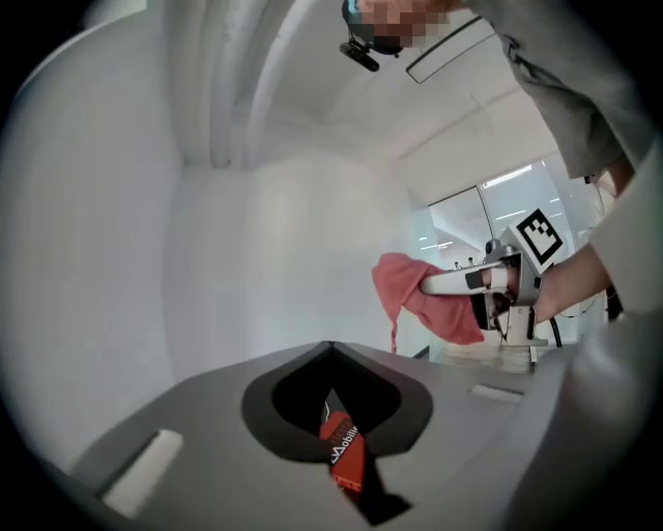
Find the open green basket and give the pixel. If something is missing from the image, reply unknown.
unknown

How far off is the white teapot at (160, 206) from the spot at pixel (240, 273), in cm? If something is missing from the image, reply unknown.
unknown

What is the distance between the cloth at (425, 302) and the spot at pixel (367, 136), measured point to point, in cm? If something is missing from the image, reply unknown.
235.1

